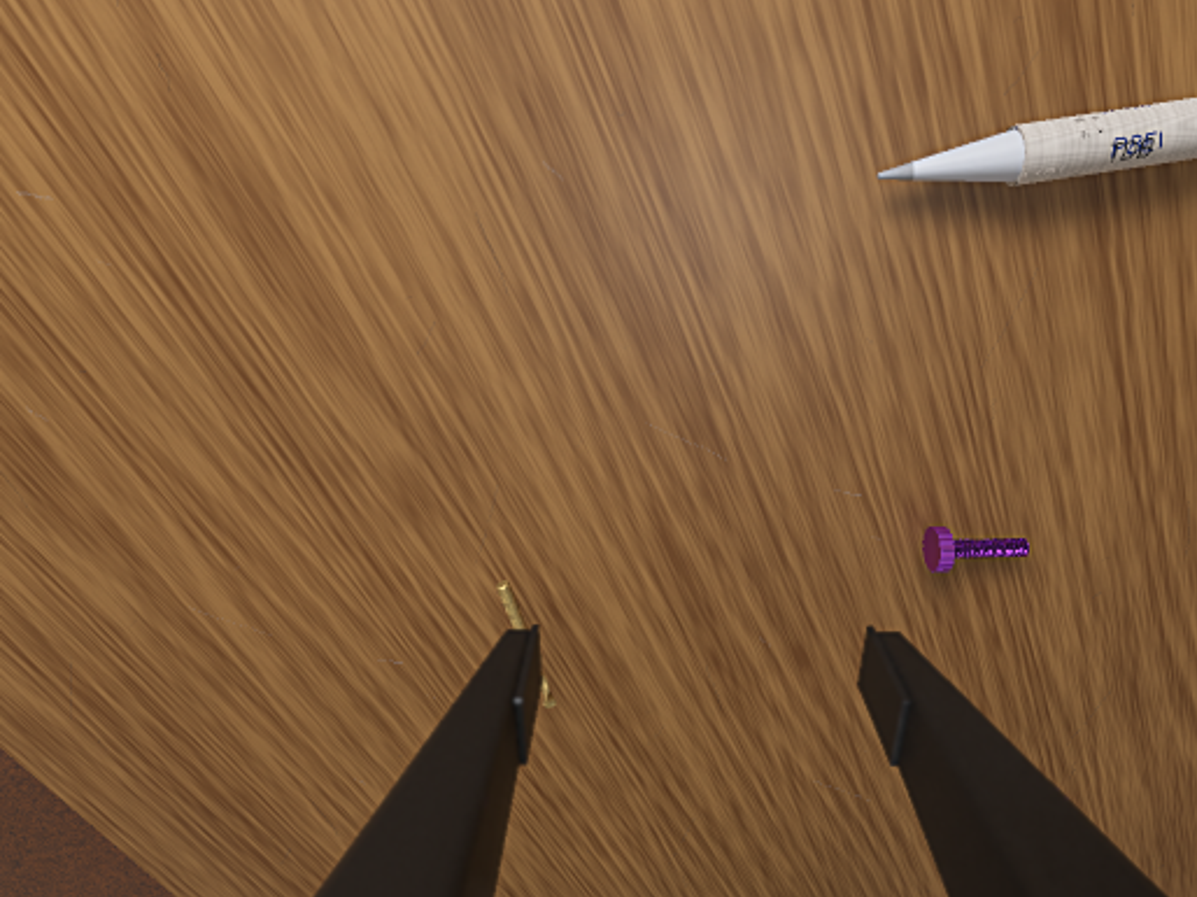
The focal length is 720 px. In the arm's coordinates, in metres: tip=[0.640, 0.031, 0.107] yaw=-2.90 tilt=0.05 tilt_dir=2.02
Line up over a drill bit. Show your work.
Drill bit: pixel (518, 620)
Where the gripper would land: (668, 396)
Gap right in the image ≈ -0.048 m
Gap up in the image ≈ -0.078 m
Image right, in the arm's axes = (cos(yaw), sin(yaw)) = (cos(-2.90), sin(-2.90)) = (-0.971, -0.239)
Image up, in the arm's axes = (-sin(yaw), cos(yaw)) = (0.239, -0.971)
Move = gap right × image right + gap up × image up = -0.048 × (-0.971, -0.239) + (-0.078) × (0.239, -0.971) = (0.028, 0.087) m
Goal = tip + move = (0.640, 0.031) + (0.028, 0.087) = (0.668, 0.118) m
Distance to move = √(0.028² + 0.087²) = 0.091 m
Lined up before the move (within 0.02 m)? 0.091 ≥ 0.02, so no
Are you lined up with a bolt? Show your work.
Bolt: pixel (946, 551)
Where the gripper would land: (668, 396)
Gap right in the image ≈ 0.086 m
Gap up in the image ≈ -0.045 m
Image right, in the arm's axes = (cos(yaw), sin(yaw)) = (cos(-2.90), sin(-2.90)) = (-0.971, -0.239)
Image up, in the arm's axes = (-sin(yaw), cos(yaw)) = (0.239, -0.971)
Move = gap right × image right + gap up × image up = 0.086 × (-0.971, -0.239) + (-0.045) × (0.239, -0.971) = (-0.094, 0.023) m
Goal = tip + move = (0.640, 0.031) + (-0.094, 0.023) = (0.546, 0.054) m
Distance to move = √((-0.094)² + 0.023²) = 0.097 m
Lined up (within 0.02 m)? 0.097 ≥ 0.02, so no
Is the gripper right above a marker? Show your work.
Marker: pixel (1123, 138)
Where the gripper would land: (668, 396)
Gap right in the image ≈ 0.105 m
Gap up in the image ≈ 0.070 m
Image right, in the arm's axes = (cos(yaw), sin(yaw)) = (cos(-2.90), sin(-2.90)) = (-0.971, -0.239)
Image up, in the arm's axes = (-sin(yaw), cos(yaw)) = (0.239, -0.971)
Move = gap right × image right + gap up × image up = 0.105 × (-0.971, -0.239) + 0.070 × (0.239, -0.971) = (-0.085, -0.093) m
Goal = tip + move = (0.640, 0.031) + (-0.085, -0.093) = (0.555, -0.062) m
Distance to move = √((-0.085)² + (-0.093)²) = 0.126 m
Lined up (within 0.02 m)? 0.126 ≥ 0.02, so no
